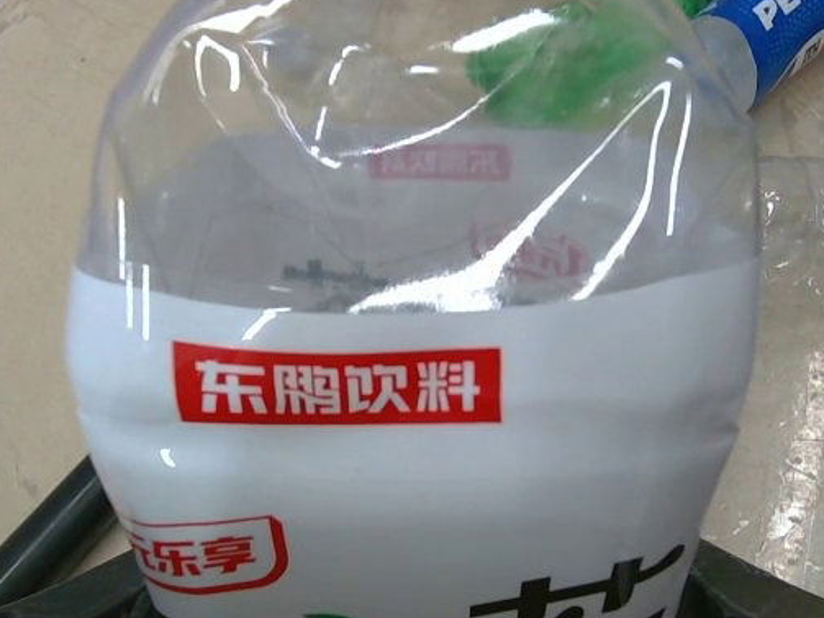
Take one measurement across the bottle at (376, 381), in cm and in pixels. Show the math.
True size ≈ 6.0 cm
Edge pixels: (72, 381), (746, 381)
Size in the image = 746 - 72 = 674 px
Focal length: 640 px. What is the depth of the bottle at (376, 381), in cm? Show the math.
Distance from the camera = focal length · true size / size in the image = 640 · 6.0 / 674 = 5.7 cm
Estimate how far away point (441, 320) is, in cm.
5.1
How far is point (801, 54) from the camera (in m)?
0.300
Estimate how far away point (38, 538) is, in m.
0.321
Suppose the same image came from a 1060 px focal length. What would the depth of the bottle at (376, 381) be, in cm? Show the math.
Distance from the camera = focal length · true size / size in the image = 1060 · 6.0 / 674 = 9.4 cm
